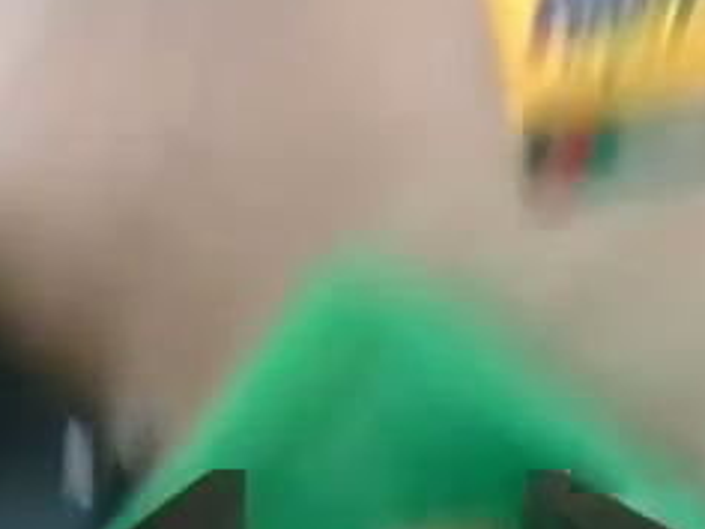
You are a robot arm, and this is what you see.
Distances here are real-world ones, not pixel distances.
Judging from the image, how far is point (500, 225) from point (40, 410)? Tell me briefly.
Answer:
0.121 m or so.
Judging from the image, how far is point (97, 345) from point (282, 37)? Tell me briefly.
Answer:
0.095 m or so.
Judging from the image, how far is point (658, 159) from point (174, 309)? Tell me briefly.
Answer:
0.120 m or so.
